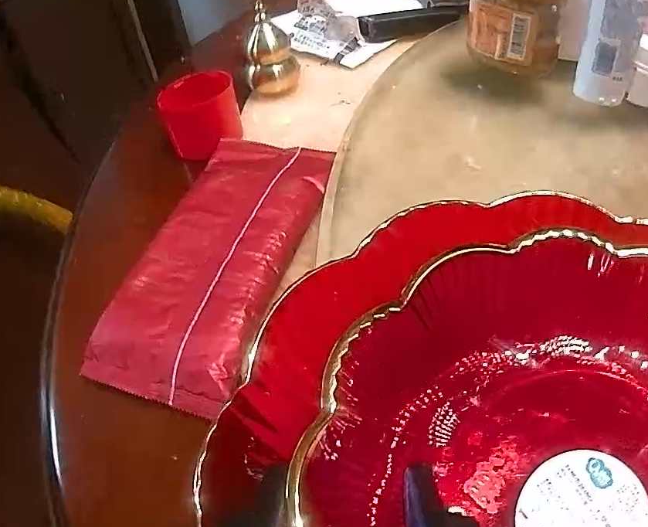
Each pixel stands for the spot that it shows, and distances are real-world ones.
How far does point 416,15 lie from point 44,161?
2.967 feet

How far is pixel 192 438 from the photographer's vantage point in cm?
19.2

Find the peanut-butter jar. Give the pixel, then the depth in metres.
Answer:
(516, 15), 0.273 metres

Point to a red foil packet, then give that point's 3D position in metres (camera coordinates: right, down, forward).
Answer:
(215, 275), at (-0.053, 0.005, 0.228)

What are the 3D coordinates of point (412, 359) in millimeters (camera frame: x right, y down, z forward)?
(25, 27, 133)

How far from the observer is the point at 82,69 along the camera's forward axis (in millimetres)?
1060

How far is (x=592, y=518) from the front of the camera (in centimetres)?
10.7

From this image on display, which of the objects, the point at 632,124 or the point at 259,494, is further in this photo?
the point at 632,124

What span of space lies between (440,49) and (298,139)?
0.177 m

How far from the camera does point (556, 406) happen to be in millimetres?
130

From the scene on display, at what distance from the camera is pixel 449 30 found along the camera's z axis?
411 mm

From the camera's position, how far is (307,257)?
0.802ft

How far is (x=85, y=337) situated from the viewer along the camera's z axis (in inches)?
9.22

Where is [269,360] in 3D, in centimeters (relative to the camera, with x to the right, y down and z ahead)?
(-1.5, 2.6, 12.6)

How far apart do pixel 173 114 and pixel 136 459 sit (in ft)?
0.699

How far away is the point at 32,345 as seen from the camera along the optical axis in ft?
2.826

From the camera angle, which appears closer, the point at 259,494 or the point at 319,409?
the point at 259,494

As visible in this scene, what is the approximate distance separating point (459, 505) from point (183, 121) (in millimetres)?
276

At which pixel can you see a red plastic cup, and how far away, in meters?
[198, 110], 0.293 meters

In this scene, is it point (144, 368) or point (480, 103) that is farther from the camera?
point (480, 103)
